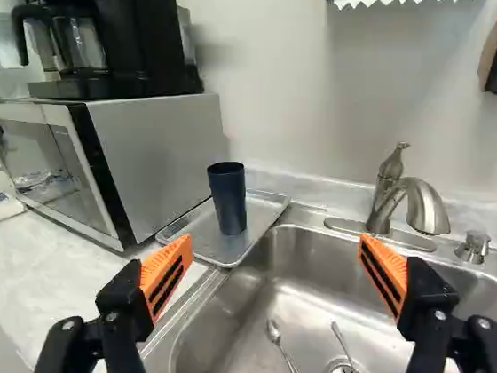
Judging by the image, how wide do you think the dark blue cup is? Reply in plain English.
The dark blue cup is approximately 7.5 cm in width.
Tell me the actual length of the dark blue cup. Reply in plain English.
The physical length of the dark blue cup comes to roughly 18.3 cm.
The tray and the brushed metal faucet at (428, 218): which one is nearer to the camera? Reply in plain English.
For the tray versus the brushed metal faucet at (428, 218), closer to the camera is the brushed metal faucet.
